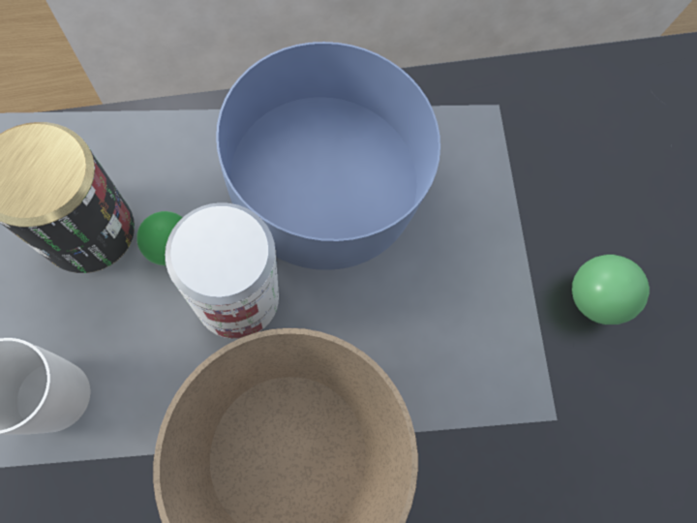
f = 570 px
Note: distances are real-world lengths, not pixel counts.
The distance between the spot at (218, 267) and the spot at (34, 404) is 19.9 centimeters.
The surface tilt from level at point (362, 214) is 0°.
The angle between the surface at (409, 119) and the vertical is 1°.
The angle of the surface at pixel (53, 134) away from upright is 90°.
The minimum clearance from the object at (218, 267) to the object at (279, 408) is 1.5 centimeters.
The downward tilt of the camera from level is 71°.
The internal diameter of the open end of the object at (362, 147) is 16.5 centimeters.
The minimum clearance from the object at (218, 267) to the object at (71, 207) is 6.4 centimeters.
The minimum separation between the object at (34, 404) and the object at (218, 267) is 9.0 centimeters.
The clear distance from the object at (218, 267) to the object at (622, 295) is 24.0 centimeters.
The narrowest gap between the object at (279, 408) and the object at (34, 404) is 7.2 centimeters.
